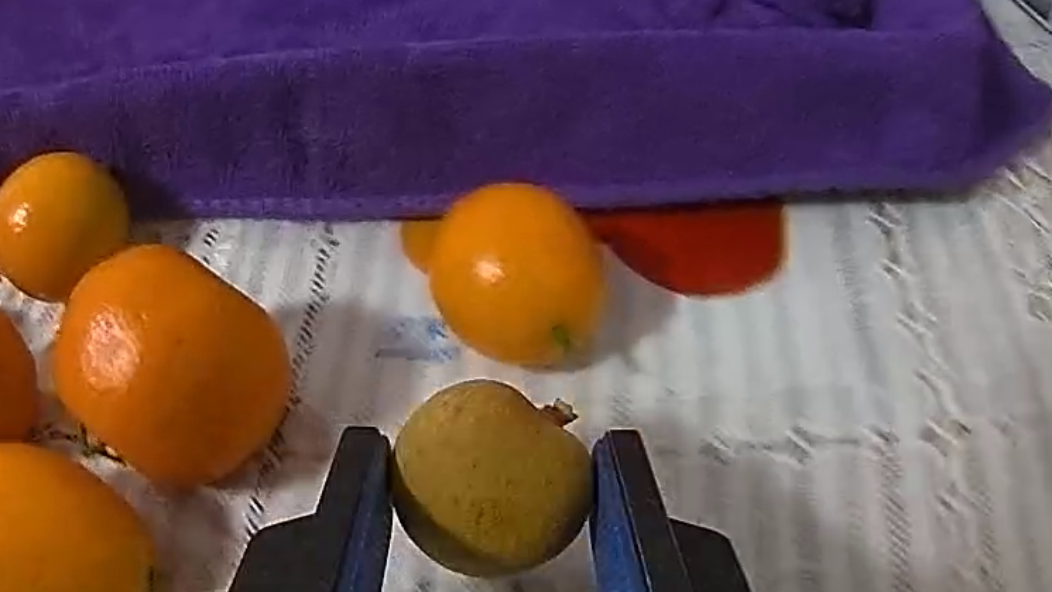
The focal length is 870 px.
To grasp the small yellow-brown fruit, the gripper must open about 1.0 in.
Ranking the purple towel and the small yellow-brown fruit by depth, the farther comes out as the purple towel.
